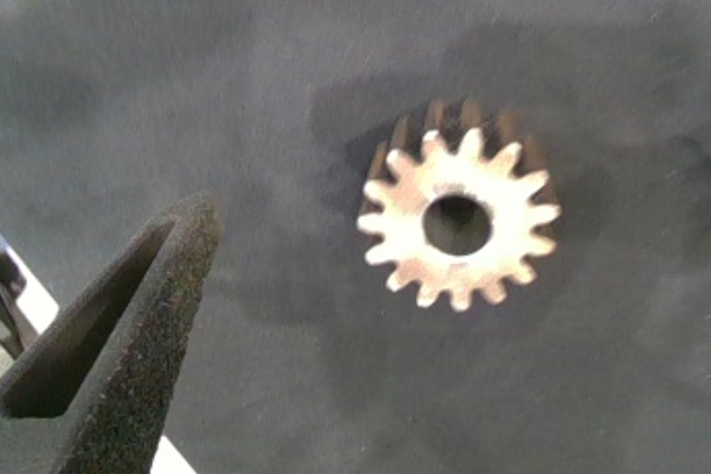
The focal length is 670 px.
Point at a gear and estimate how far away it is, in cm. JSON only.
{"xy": [466, 209], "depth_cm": 14.3}
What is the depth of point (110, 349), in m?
0.09
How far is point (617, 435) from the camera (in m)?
0.19
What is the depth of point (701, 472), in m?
0.20
